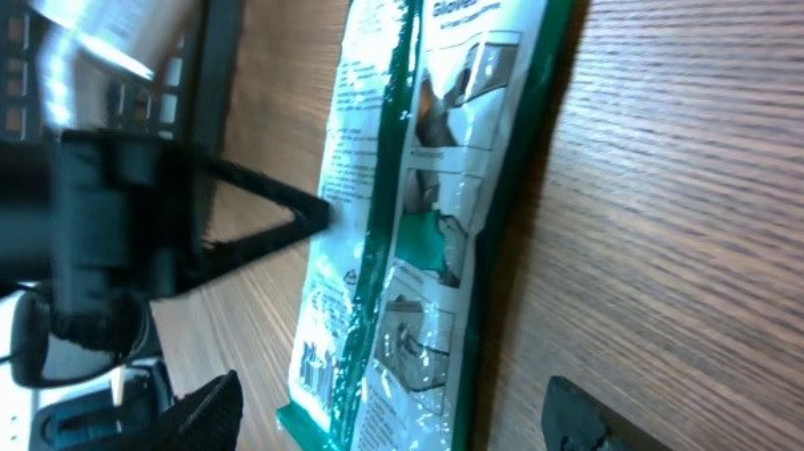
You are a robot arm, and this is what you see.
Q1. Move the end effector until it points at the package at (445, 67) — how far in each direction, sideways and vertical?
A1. Adjust 1.9cm to the right and 6.2cm up.

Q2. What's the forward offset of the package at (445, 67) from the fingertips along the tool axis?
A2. I'd say 10.4cm.

